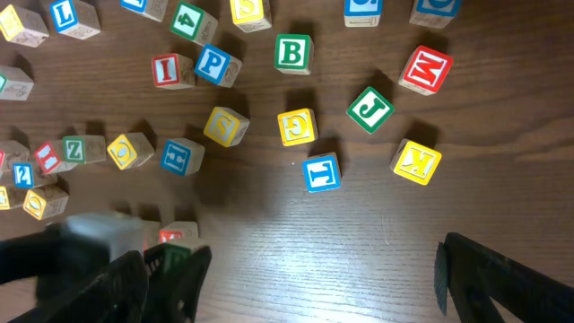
To push the block @ (423,75) off the farther of the photo's left and right edges, which side of it do I poke, right or left? -> right
Exchanging the wooden cube @ (130,149) with the block @ (423,75), does the block @ (423,75) travel toward the image's left or right side? -> left
Is it false or true that the yellow-faced cube @ (298,126) lies on the side of the wooden cube @ (130,149) opposite the right? -> false
